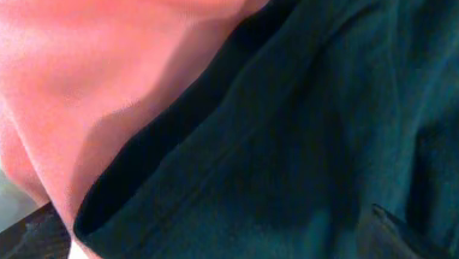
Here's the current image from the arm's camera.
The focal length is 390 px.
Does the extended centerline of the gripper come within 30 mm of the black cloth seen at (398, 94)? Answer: no
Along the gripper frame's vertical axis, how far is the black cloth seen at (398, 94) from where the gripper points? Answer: up: 26 mm
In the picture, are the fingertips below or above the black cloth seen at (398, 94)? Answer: below
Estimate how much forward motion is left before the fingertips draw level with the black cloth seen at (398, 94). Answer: roughly 26 mm
